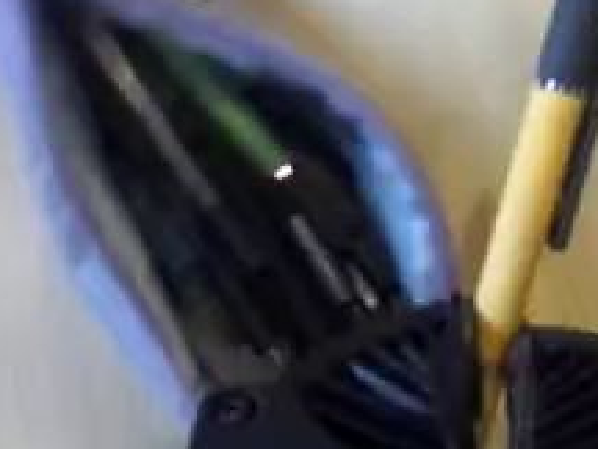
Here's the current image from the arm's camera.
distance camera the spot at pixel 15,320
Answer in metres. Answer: 0.382m.
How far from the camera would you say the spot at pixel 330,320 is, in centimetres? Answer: 35.1cm.
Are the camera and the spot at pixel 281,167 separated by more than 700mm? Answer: No.
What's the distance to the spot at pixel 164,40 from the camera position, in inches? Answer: 13.5in.
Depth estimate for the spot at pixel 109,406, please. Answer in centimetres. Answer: 37.7cm.
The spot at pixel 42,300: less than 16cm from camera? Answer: No.
